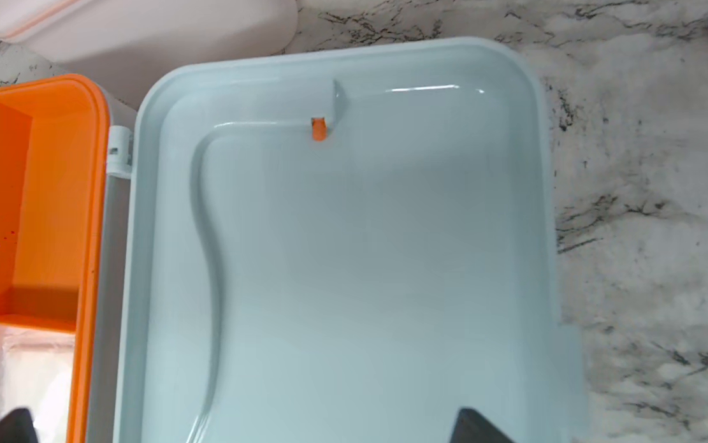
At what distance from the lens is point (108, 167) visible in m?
0.162

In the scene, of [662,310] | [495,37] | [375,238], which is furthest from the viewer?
[495,37]

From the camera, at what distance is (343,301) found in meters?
0.184

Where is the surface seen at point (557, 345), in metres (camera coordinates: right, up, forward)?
(0.063, -0.037, 0.165)

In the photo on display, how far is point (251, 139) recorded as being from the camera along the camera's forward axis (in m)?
0.185

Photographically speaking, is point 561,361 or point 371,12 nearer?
point 561,361

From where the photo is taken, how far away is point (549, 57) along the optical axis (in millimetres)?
273

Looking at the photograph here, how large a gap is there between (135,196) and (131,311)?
46mm

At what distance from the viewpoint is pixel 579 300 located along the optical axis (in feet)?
0.841

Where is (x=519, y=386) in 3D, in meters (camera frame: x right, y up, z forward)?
(0.056, -0.055, 0.177)

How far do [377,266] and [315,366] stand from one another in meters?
0.046

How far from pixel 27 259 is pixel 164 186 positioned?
93mm

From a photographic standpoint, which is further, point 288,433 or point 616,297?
point 616,297

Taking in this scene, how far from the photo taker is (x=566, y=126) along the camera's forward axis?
0.267 meters

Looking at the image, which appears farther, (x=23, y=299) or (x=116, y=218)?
(x=23, y=299)

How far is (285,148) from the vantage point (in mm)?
185

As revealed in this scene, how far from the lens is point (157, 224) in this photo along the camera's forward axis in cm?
17.6

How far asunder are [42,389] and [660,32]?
35.4cm

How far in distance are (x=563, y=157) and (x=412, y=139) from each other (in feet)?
0.379

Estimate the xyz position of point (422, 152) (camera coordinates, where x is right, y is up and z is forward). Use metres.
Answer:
(0.026, 0.027, 0.187)

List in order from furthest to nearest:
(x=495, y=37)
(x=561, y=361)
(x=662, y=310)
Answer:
(x=495, y=37), (x=662, y=310), (x=561, y=361)

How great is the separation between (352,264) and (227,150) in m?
0.072

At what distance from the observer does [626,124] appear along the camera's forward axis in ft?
0.864
